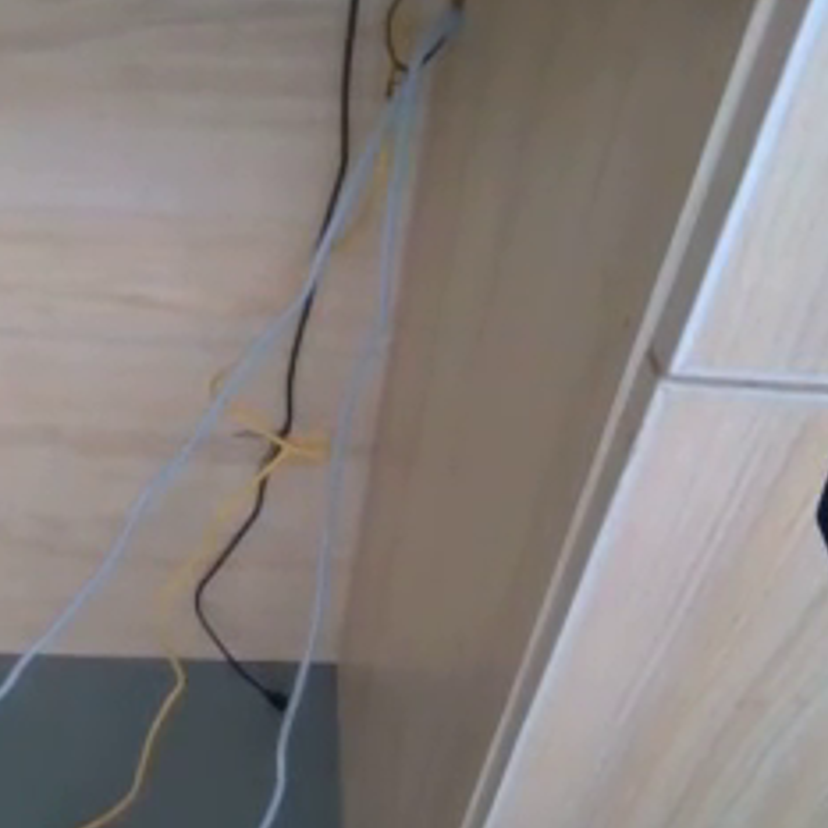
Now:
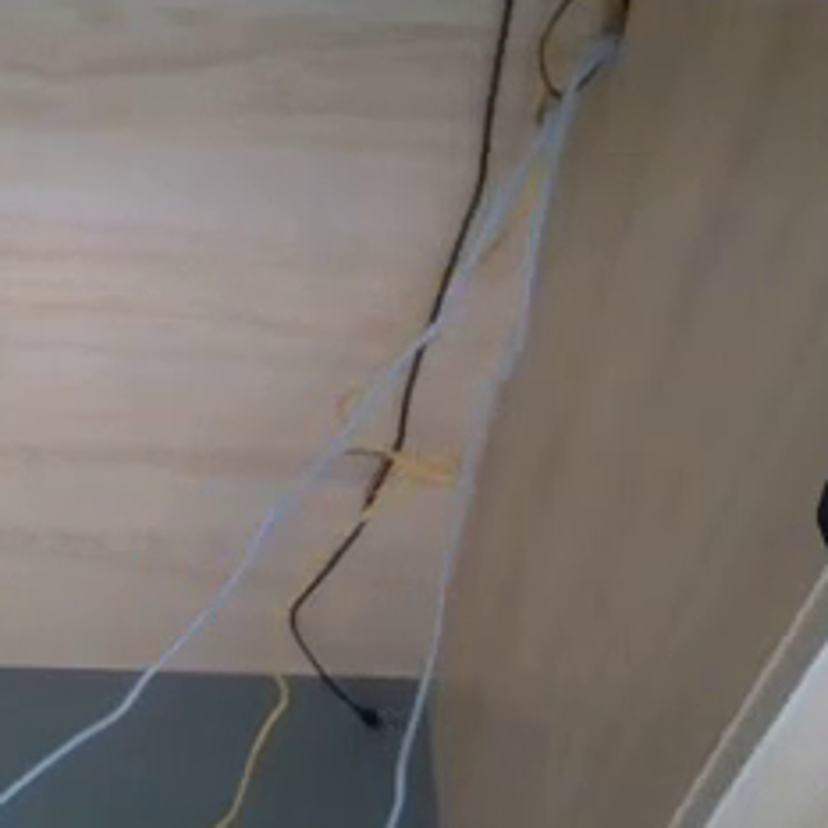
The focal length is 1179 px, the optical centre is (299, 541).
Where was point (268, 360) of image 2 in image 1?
[149, 341]
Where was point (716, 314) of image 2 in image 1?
[510, 280]
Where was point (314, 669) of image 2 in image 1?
[220, 653]
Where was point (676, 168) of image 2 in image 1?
[489, 139]
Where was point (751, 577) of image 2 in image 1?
[527, 537]
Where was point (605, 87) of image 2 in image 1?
[450, 60]
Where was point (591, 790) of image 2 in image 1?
[429, 761]
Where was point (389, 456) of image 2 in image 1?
[276, 437]
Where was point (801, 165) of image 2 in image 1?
[563, 126]
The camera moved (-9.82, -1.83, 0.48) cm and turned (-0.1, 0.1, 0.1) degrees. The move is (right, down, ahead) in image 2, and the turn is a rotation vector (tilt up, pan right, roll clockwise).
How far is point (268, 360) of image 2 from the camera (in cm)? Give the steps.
Match in image 1: (149, 341)
Lens distortion: small
Corrected for the turn = (149, 341) rotated by (0.1, -0.1, -0.1) degrees = (147, 339)
Parallax in x = 147 - 268 = -121 px
Pixels from centre = 147 - 299 = -152 px
Depth = (focal length · move right - pixels from centre · move ahead) / parallax = (1179 · (-9.82) - (-152) · 0.48) / (-121) = (-11577.78 - (-72.96)) / (-121) = -11504.82 / (-121) = 95.1 cm
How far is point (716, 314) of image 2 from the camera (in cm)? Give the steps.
Match in image 1: (510, 280)
Lens distortion: small
Corrected for the turn = (510, 280) rotated by (0.1, -0.1, -0.1) degrees = (508, 278)
Parallax in x = 508 - 716 = -208 px
Pixels from centre = 508 - 299 = 209 px
Depth = (focal length · move right - pixels from centre · move ahead) / parallax = (1179 · (-9.82) - 209 · 0.48) / (-208) = (-11577.78 - 100.32) / (-208) = -11678.1 / (-208) = 56.1 cm
